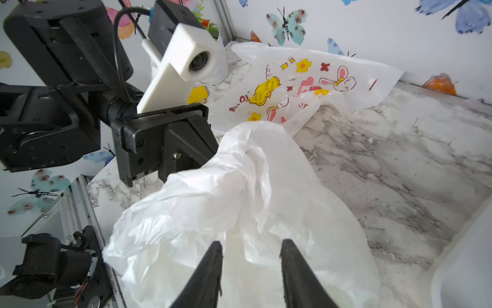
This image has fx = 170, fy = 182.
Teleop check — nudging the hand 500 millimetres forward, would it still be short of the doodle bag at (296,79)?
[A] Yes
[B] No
[B]
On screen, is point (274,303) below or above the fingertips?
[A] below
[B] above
[A]
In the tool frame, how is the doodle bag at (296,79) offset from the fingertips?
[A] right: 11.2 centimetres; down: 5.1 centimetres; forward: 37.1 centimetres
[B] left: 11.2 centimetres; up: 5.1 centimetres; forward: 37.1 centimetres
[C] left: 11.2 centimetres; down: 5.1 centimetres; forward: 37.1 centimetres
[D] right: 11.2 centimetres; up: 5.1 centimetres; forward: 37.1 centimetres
[D]
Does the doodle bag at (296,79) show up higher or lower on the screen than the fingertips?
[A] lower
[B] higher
[B]
